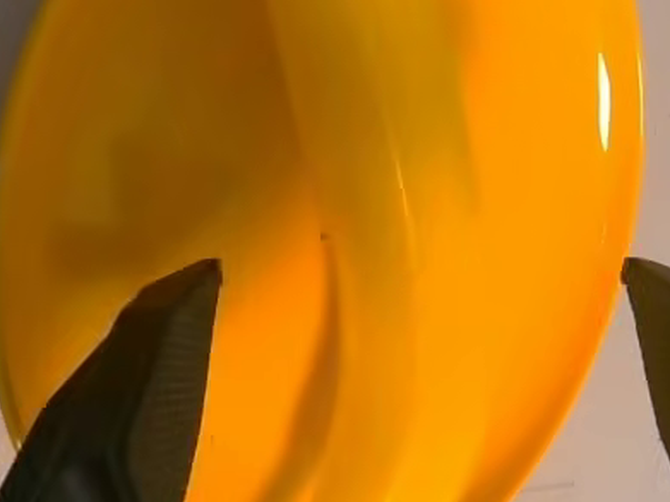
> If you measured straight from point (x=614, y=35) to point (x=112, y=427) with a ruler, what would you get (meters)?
About 0.176 m
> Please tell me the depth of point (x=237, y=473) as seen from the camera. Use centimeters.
About 14.1 cm
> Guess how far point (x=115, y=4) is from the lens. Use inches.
About 4.4 in
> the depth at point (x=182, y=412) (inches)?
About 4.0 in
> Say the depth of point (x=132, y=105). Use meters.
About 0.116 m
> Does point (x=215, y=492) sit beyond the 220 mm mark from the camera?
No
